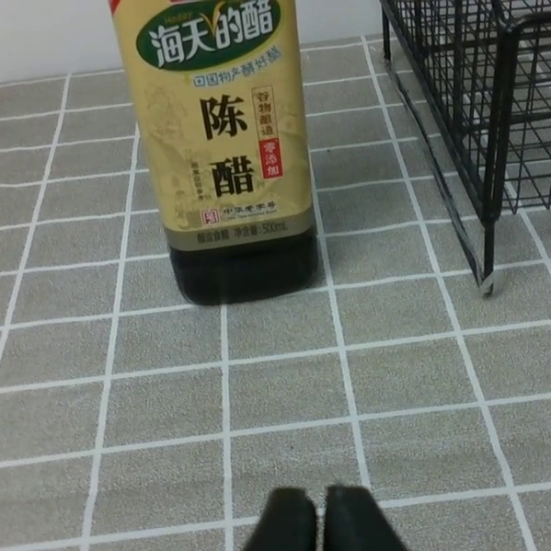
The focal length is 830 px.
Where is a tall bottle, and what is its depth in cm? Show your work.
Position in the image: (233, 139)
Endpoints: (146, 154), (306, 139)
Apparent size = √((306 - 146)² + (154 - 139)²) = 161 px
Real size ≈ 6.3 cm
Depth = focal length · real size / apparent size = 830 · 6.3 / 161 = 32.5 cm
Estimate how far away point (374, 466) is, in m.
0.29
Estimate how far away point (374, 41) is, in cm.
54.9
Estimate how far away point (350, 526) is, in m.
0.10
